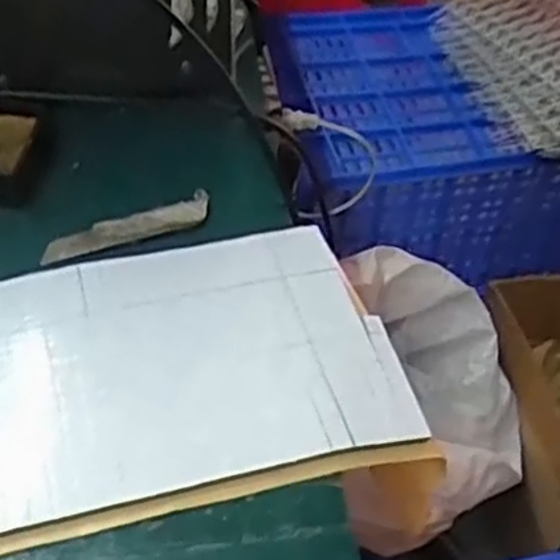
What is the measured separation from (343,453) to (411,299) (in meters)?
0.587

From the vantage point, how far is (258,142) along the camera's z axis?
0.528 metres

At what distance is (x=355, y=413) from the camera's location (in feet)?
1.340

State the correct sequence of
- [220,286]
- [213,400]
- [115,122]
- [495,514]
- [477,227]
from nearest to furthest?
[213,400]
[220,286]
[115,122]
[495,514]
[477,227]

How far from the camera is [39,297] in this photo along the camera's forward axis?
44.1 cm

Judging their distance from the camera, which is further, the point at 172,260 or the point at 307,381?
the point at 172,260

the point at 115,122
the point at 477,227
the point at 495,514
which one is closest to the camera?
the point at 115,122

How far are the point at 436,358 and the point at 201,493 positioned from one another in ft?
2.162

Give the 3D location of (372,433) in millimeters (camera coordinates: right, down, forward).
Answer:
(46, 77, 404)

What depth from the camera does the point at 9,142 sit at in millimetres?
508

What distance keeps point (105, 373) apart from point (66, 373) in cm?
1.9

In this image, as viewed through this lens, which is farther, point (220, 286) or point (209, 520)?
point (220, 286)

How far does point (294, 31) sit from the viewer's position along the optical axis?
1173 millimetres

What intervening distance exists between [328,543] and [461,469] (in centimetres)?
51.6

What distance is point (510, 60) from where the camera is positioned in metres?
1.095

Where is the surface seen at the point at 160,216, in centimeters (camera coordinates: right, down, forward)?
(-7.0, -3.6, 48.9)

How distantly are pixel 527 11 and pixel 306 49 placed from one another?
11.82 inches

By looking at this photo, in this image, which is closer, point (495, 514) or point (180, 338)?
point (180, 338)

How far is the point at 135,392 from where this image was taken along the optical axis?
16.00 inches

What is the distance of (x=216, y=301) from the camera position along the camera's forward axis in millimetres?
451

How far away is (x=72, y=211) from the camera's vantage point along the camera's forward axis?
1.663 feet

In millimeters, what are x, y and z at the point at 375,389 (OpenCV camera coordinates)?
(49, 57, 419)

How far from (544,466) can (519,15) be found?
60.0 centimetres
